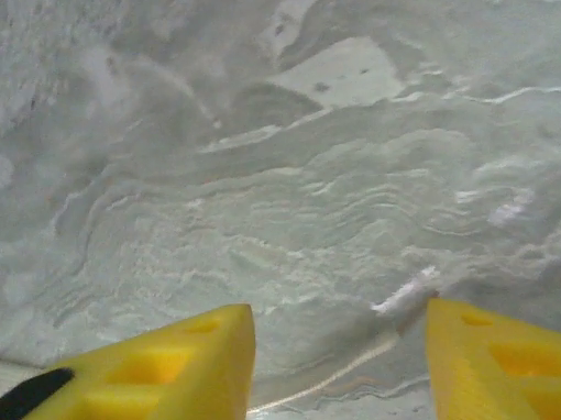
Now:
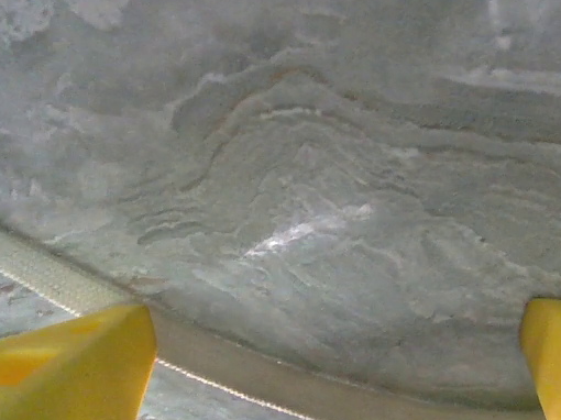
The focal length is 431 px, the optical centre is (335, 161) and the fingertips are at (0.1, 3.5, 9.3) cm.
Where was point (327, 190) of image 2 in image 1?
[161, 243]
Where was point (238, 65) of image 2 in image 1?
[84, 183]
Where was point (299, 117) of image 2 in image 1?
[128, 202]
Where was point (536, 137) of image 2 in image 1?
[260, 169]
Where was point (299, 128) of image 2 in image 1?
[130, 208]
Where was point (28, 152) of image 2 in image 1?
out of view
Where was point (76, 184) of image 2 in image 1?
[3, 296]
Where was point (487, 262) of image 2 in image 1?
[276, 256]
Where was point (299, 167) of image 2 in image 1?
[139, 233]
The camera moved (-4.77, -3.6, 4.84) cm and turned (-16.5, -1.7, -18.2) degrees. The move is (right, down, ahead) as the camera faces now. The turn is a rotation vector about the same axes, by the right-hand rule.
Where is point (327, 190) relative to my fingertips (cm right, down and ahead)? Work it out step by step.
Same point in image 1: (161, 243)
Lens distortion: small
With the camera's turn undone = (161, 243) rotated by (16.5, 1.7, 18.2) degrees = (178, 64)
Shift in x = 178 - 327 = -149 px
Pixels from centre = 178 - 335 = -157 px
Depth = (focal length * move right - pixels from centre * move ahead) / shift = (431 * (-4.77) - (-157) * 4.84) / (-149) = (-2055.87 - (-759.88)) / (-149) = -1295.99 / (-149) = 8.7 cm
Right of the camera = (x - centre x) * depth / focal length = (327 - 335) * 8.7 / 431 = -0.2 cm
Down from the camera = (y - centre y) * depth / focal length = (190 - 161) * 8.7 / 431 = 0.6 cm
From the fingertips = (right, down, depth) - fingertips = (-0.2, 0.6, 8.7) - (0.1, 3.5, 9.3) = (-0.3, -2.9, -0.6) cm
Would the fingertips close on that exact spot? no
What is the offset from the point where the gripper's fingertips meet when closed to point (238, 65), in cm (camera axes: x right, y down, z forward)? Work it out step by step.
Same point in image 1: (84, 183)
Lens distortion: small
With the camera's turn undone = (84, 183) rotated by (16.5, 1.7, 18.2) degrees = (114, -22)
Shift in x = 114 - 238 = -124 px
Pixels from centre = 114 - 335 = -221 px
Depth = (focal length * move right - pixels from centre * move ahead) / shift = (431 * (-4.77) - (-221) * 4.84) / (-124) = (-2055.87 - (-1069.64)) / (-124) = -986.23 / (-124) = 8.0 cm
Right of the camera = (x - centre x) * depth / focal length = (238 - 335) * 8.0 / 431 = -1.8 cm
Down from the camera = (y - centre y) * depth / focal length = (65 - 161) * 8.0 / 431 = -1.8 cm
From the fingertips = (right, down, depth) - fingertips = (-1.8, -1.8, 8.0) - (0.1, 3.5, 9.3) = (-1.9, -5.3, -1.3) cm
Would the fingertips close on that exact spot? no
